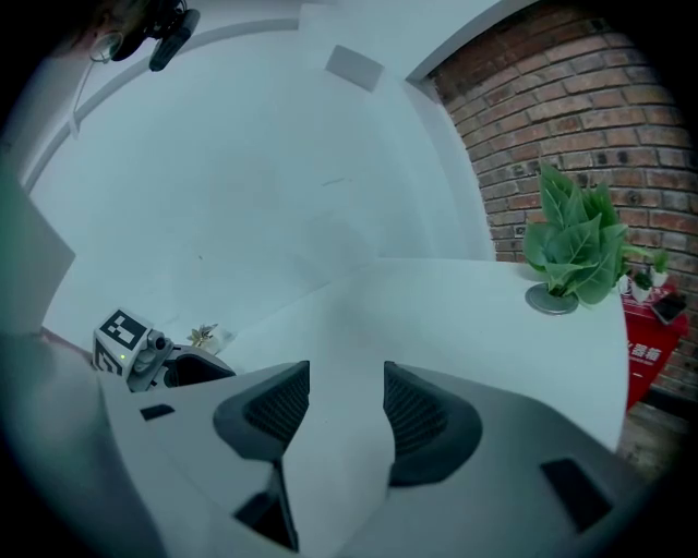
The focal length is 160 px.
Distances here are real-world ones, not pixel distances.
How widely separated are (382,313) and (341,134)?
63.8cm

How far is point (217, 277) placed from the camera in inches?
15.96

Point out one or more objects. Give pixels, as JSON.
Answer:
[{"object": "red box", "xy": [651, 330]}]

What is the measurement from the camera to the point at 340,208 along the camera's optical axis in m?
0.520

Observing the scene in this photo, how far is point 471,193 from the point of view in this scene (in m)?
0.543

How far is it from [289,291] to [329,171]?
16.44 inches

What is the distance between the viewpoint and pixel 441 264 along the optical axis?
1.081ft

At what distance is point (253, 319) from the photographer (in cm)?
45.7

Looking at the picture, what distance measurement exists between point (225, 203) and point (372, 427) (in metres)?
0.587

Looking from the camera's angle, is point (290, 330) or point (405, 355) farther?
point (290, 330)

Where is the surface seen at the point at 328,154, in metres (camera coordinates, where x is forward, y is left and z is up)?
(0.478, 0.072, 0.440)

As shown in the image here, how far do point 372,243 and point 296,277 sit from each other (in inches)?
11.39

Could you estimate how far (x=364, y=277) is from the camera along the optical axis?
451 millimetres

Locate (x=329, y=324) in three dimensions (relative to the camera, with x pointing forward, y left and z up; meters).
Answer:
(0.281, 0.035, -0.073)

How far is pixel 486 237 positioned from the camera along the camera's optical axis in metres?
0.605

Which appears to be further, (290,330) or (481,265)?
(290,330)

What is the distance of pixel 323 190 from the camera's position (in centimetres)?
49.1

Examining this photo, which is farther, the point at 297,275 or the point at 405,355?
the point at 297,275
